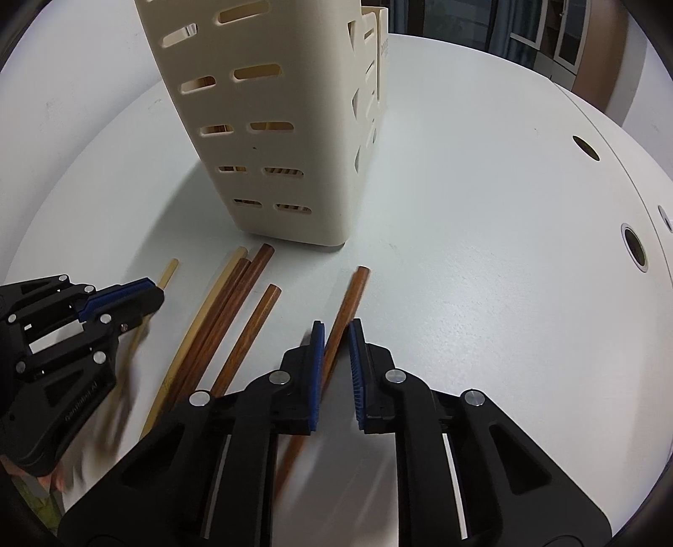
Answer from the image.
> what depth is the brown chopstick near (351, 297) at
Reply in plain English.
I'd say 14.4 centimeters.
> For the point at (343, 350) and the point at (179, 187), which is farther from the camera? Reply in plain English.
Looks like the point at (179, 187).
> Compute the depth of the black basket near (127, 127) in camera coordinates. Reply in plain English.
I'd need a view that shows the black basket, and this one doesn't.
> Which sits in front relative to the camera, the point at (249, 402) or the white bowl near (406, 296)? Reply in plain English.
This photo doesn't show any white bowl.
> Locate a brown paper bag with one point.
The camera can't see the brown paper bag from here.
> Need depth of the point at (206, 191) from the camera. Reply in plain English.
20.2 centimeters or so.
